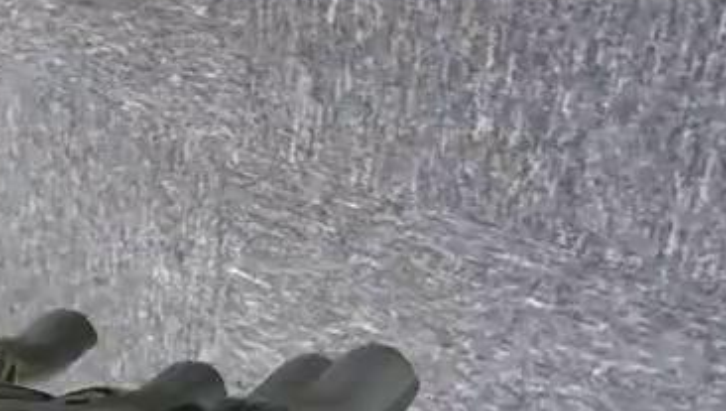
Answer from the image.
Operator: Between the surface at (108,173) and the surface at (62,294), what's the distance?
Robot: 0.193 m
Operator: How far does the surface at (711,296) sit from the surface at (358,296)?
Robot: 0.265 m
Operator: Tell me the distance from the camera to the surface at (358,296).
Robot: 0.743 m
Operator: Which object, the surface at (62,294) or the surface at (145,92), has more distance to the camera?
Robot: the surface at (62,294)
Operator: How far away does the surface at (711,296) sit from the point where this was shot?
Robot: 0.598 m
